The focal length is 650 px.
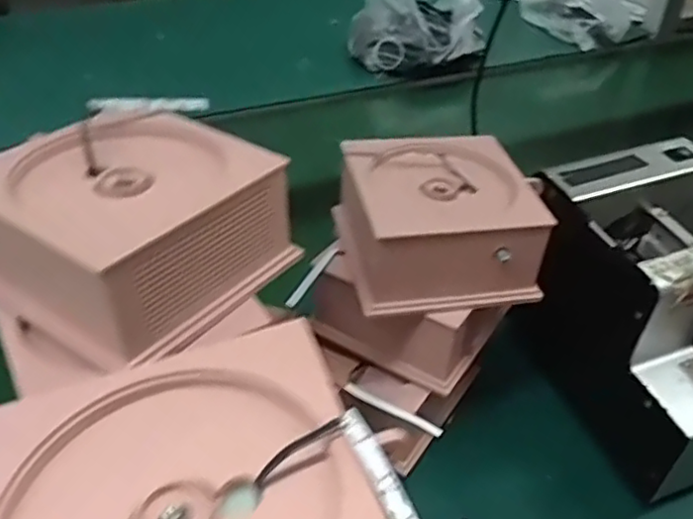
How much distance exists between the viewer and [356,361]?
43.2cm

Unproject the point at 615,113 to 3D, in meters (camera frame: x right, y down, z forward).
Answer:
(0.417, -0.226, 0.996)

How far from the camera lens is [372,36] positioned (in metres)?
0.88

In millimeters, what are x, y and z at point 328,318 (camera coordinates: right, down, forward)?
(-12, 39, 435)

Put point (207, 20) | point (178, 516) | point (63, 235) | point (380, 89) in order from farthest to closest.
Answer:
point (207, 20), point (380, 89), point (63, 235), point (178, 516)

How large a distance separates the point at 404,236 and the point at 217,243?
10.0cm

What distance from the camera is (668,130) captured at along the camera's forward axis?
0.82m

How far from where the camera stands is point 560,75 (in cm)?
94.5

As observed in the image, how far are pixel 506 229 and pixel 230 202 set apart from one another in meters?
0.15

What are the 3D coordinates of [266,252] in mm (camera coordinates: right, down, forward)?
(-38, -3, 318)

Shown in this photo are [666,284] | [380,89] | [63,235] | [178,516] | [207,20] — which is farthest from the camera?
[207,20]

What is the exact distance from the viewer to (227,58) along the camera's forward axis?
3.301 ft

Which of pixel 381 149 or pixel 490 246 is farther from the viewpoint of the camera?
pixel 381 149

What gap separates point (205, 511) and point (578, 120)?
3.117ft

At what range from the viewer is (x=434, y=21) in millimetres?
866

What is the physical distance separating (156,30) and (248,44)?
0.424ft

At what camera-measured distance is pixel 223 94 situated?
1.02 metres

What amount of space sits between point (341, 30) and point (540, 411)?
0.72m

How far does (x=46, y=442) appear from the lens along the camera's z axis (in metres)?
0.19

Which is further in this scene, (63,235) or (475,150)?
(475,150)

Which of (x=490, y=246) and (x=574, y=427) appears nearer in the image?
(x=490, y=246)

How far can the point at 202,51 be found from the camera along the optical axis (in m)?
1.00

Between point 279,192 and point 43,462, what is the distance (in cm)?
16.0
